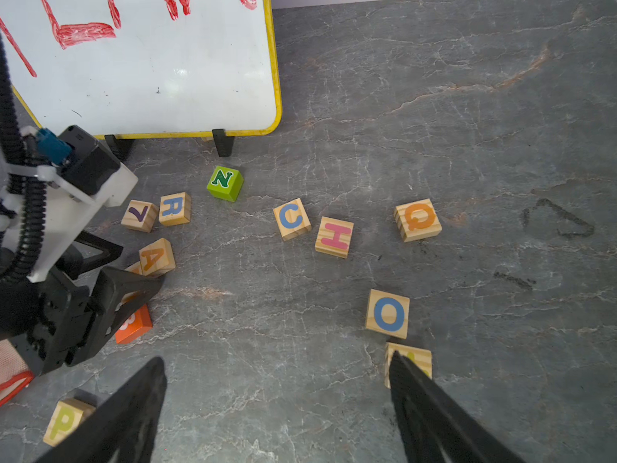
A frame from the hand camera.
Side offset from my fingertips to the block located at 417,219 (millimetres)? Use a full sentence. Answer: The lateral offset of the block located at 417,219 from the gripper fingertips is 123 millimeters right.
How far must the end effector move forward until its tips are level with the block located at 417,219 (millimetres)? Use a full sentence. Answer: The gripper's remaining advance to be level with the block located at 417,219 is 147 millimeters.
